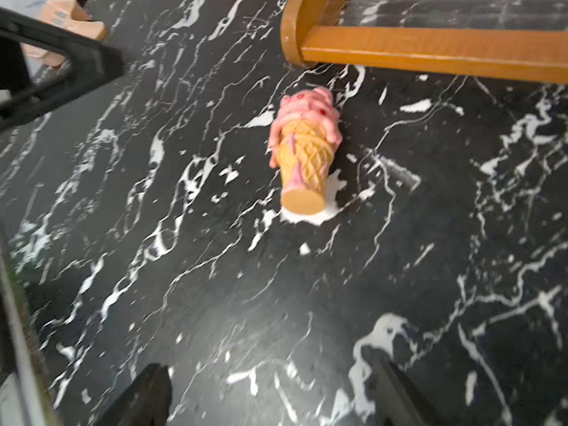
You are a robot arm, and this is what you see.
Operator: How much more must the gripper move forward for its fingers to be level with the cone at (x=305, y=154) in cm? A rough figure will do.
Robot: 9 centimetres
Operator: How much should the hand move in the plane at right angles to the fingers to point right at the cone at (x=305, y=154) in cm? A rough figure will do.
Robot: Right by 2 centimetres, then up by 3 centimetres
